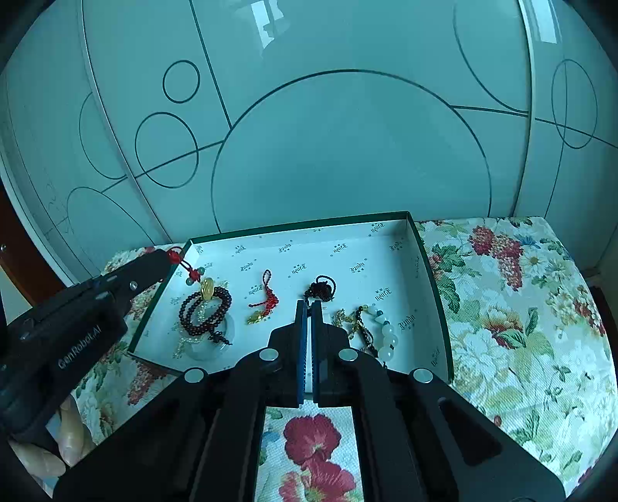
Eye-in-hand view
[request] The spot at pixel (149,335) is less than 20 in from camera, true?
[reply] yes
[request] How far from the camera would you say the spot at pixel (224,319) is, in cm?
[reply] approximately 25.3 cm
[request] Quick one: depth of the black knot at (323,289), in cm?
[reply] approximately 24.9 cm
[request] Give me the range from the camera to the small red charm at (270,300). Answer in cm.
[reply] approximately 26.2 cm
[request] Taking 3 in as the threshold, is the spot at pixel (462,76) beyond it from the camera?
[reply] yes
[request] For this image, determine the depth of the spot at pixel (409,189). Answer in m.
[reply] approximately 0.330 m
